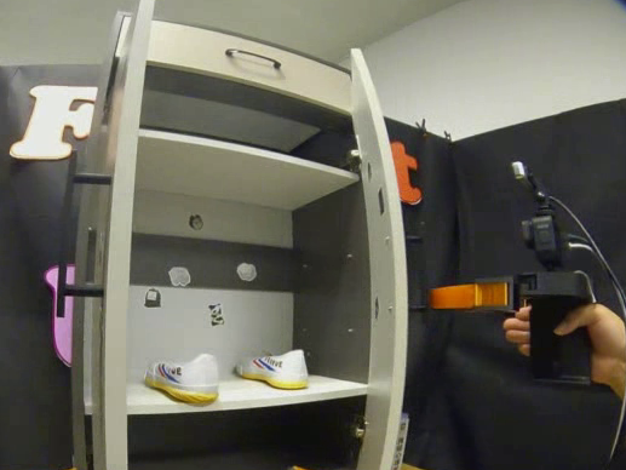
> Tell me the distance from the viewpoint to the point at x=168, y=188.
Around 74.5 cm.
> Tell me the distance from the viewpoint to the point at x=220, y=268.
Around 80.0 cm.
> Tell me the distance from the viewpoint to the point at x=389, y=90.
Around 194.9 cm.
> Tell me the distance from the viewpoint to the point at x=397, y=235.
Around 57.2 cm.
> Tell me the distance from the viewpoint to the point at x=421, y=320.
Around 117.2 cm.
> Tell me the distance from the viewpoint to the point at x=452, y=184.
Around 133.3 cm.
